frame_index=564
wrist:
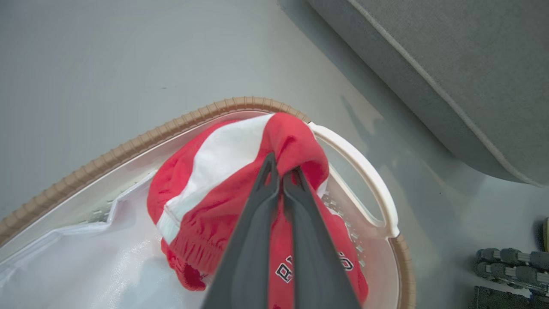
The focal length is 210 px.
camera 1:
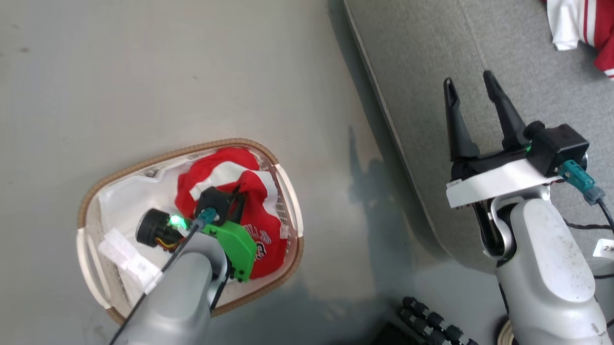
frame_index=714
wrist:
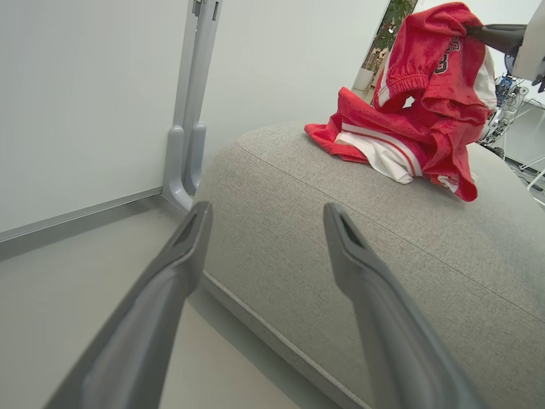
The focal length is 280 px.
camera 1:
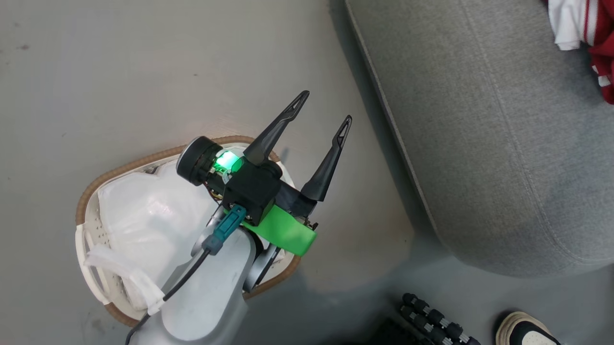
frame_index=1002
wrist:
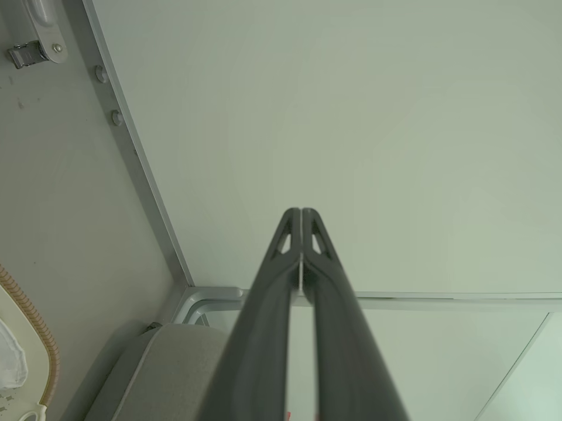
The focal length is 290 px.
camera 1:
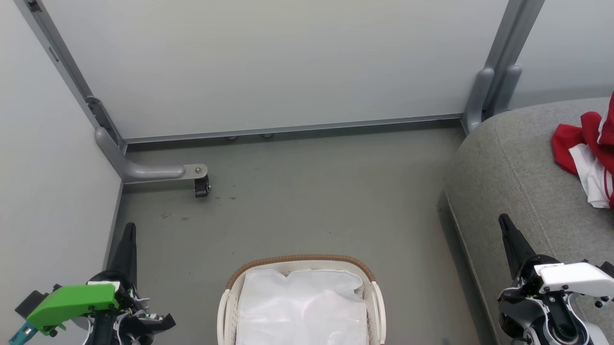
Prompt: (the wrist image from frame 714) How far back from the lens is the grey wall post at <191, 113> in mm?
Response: Roughly 640mm

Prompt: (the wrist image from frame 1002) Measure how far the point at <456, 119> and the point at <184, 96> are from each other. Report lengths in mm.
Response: Roughly 560mm

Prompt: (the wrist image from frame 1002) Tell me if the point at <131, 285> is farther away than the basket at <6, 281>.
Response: Yes

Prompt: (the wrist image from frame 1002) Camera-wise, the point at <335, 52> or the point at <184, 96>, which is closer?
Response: The point at <335, 52>

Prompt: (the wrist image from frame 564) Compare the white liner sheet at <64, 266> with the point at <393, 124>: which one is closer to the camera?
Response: The white liner sheet at <64, 266>

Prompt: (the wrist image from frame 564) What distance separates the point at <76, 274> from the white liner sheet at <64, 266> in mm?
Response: Roughly 16mm

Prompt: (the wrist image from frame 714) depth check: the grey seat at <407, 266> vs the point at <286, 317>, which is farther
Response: The point at <286, 317>

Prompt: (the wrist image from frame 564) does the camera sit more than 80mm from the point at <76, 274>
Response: Yes

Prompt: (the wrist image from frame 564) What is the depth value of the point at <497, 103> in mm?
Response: Roughly 237mm

